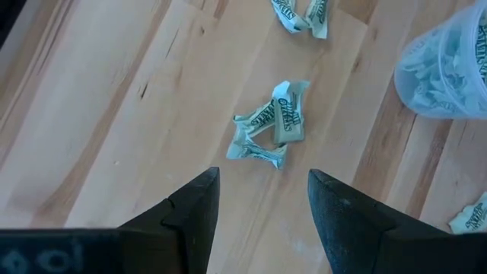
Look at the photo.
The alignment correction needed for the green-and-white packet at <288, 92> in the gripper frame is 2 cm right and 2 cm up.
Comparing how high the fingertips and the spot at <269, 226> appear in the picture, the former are higher.
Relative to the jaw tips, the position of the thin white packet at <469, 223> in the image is lower.
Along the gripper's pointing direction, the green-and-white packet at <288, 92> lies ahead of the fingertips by 11 cm.
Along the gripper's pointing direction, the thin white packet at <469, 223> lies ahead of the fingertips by 12 cm.
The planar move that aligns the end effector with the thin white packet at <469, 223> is 23 cm right and 12 cm down.
